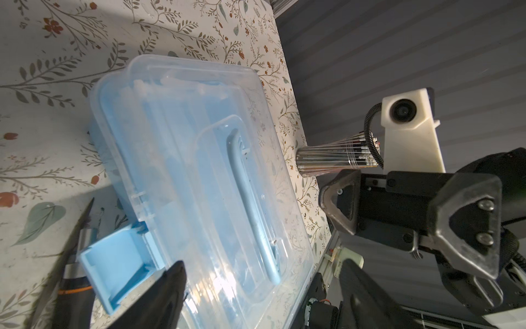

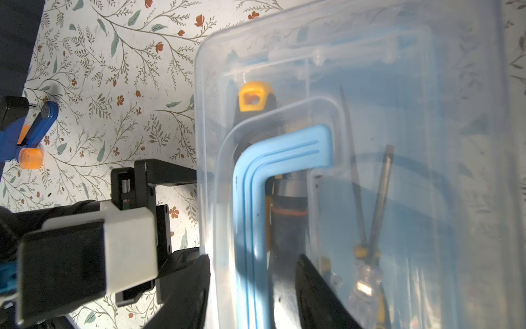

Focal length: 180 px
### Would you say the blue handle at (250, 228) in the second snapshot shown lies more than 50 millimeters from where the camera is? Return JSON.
{"estimate": true}

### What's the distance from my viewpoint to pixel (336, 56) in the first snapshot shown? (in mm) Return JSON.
{"estimate_mm": 542}

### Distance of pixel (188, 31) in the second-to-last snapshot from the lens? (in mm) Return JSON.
{"estimate_mm": 300}

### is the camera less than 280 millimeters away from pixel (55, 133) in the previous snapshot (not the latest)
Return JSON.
{"estimate": true}

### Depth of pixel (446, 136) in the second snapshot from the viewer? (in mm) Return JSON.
{"estimate_mm": 170}

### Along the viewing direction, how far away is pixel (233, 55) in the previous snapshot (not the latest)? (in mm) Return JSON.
{"estimate_mm": 377}

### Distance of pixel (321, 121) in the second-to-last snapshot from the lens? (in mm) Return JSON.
{"estimate_mm": 612}

